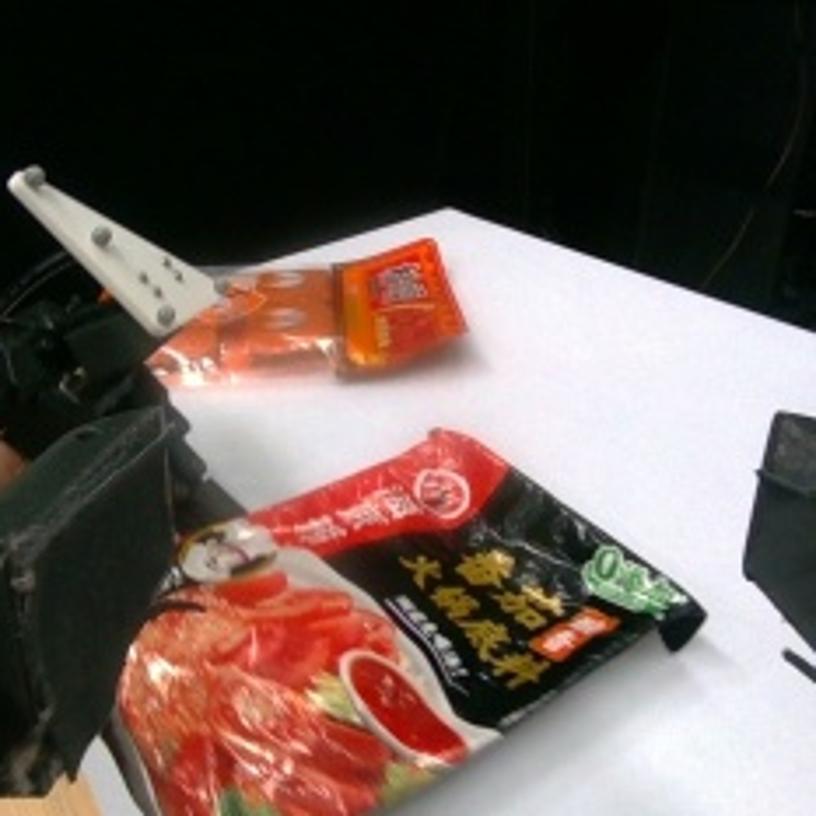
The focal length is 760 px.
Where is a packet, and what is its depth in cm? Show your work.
Pixel: (393, 611)
Edge pixels: (138, 749), (579, 519)
Apparent span = √((579 − 138)² + (749 − 519)²) = 497 px
Real span ≈ 19.6 cm
Depth = focal length × real span / apparent span = 760 × 19.6 / 497 = 30.0 cm
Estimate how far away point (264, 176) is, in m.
1.281
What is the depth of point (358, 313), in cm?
54.3
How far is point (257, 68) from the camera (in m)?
1.192
